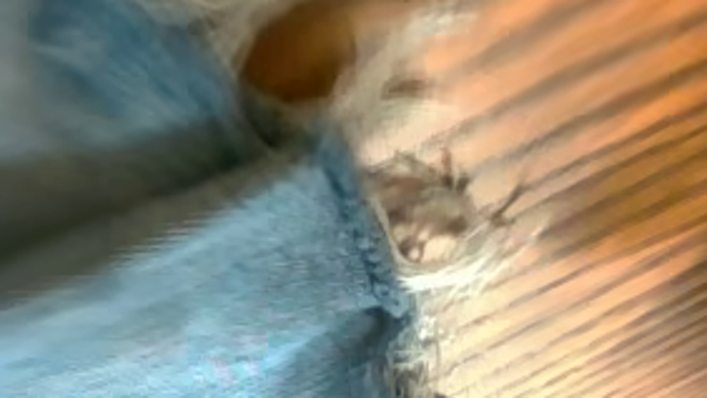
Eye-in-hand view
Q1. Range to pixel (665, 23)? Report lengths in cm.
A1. 11.4 centimeters

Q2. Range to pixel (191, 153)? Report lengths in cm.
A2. 10.8 centimeters

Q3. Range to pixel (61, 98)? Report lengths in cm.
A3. 9.9 centimeters

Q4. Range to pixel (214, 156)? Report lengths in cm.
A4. 10.9 centimeters

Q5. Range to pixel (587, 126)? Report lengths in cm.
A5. 12.2 centimeters

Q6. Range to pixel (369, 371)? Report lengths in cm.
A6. 14.0 centimeters

